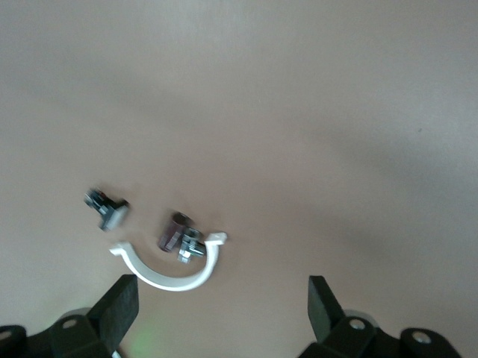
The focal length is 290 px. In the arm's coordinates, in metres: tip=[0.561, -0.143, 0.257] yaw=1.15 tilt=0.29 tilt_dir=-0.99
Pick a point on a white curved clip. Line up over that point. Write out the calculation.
White curved clip: at (123, 249)
Where the gripper would land: (262, 166)
Offset right in the image ≈ -0.231 m
Offset up in the image ≈ -0.145 m
Image right, in the arm's axes = (cos(yaw), sin(yaw)) = (cos(1.15), sin(1.15)) = (0.408, 0.913)
Image up, in the arm's axes = (-sin(yaw), cos(yaw)) = (-0.913, 0.408)
Move = offset right × image right + offset up × image up = -0.231 × (0.408, 0.913) + (-0.145) × (-0.913, 0.408) = (0.038, -0.270) m
Target = tip + move = (0.561, -0.143) + (0.038, -0.270) = (0.599, -0.413) m
Distance to move = √(0.038² + (-0.270)²) = 0.273 m
Already lined up (within 0.02 m)? 0.273 ≥ 0.02, so no
